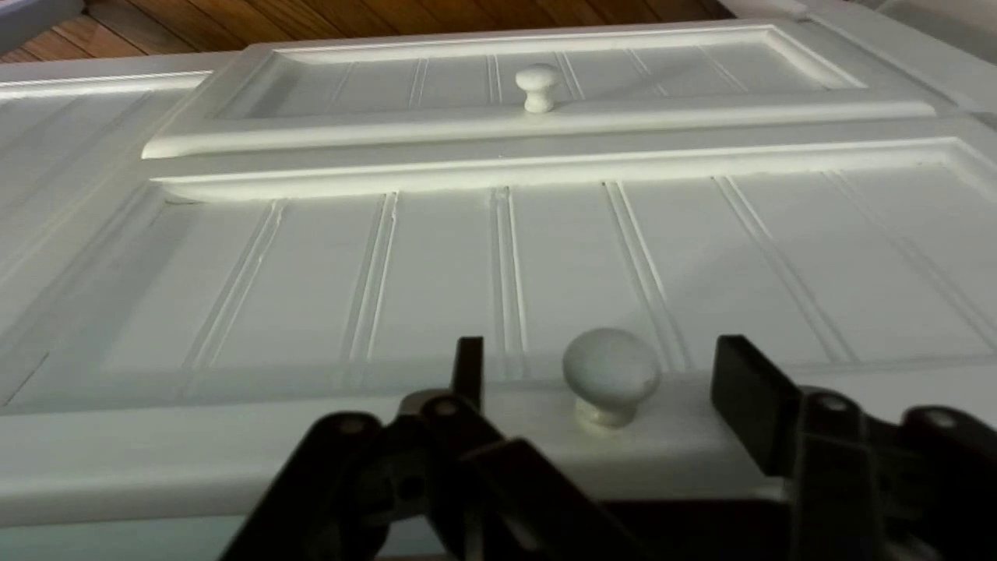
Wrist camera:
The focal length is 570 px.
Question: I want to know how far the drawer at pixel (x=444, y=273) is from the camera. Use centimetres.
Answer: 24.5 centimetres from the camera.

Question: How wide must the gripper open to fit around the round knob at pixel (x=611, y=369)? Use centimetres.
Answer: Maybe 2.6 centimetres.

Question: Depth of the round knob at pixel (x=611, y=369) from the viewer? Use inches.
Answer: Looks like 6.4 inches.

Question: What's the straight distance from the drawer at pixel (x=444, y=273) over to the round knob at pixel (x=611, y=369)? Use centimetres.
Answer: About 10.4 centimetres.

